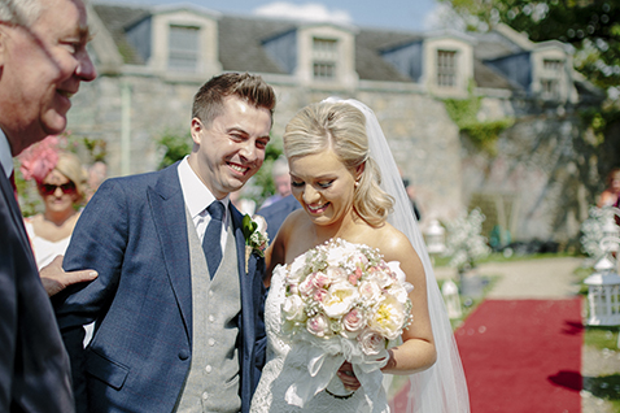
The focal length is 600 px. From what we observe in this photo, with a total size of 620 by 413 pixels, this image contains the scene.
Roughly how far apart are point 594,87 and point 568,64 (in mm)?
1902

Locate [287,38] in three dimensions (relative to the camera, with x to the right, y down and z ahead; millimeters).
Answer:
(-735, -5370, 19262)

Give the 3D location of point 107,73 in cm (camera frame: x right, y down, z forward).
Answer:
(-537, -351, 1567)

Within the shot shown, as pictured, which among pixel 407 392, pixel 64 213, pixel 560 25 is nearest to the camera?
pixel 407 392

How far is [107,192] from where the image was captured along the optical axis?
222 cm

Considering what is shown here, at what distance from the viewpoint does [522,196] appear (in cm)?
2047

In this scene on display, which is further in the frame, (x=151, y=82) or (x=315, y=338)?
(x=151, y=82)

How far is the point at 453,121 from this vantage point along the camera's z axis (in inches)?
823

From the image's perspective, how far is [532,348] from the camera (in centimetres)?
868

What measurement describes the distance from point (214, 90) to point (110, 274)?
2.87 feet

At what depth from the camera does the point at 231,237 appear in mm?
2553

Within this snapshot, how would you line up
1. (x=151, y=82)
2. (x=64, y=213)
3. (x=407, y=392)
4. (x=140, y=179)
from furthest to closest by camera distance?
(x=151, y=82)
(x=64, y=213)
(x=407, y=392)
(x=140, y=179)

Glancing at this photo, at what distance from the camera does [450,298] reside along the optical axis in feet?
35.3

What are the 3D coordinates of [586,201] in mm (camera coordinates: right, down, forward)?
(9072, -139, 20022)

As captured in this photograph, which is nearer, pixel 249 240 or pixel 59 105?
pixel 59 105

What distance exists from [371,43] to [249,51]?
224 inches

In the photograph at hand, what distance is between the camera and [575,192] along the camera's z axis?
20.0 meters

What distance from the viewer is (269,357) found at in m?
2.66

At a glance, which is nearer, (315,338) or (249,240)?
(315,338)

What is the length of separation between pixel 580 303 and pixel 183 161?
10.8 metres

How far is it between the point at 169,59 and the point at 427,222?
9882 mm

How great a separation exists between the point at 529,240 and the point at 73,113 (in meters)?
14.9

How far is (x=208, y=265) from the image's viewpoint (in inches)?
94.3
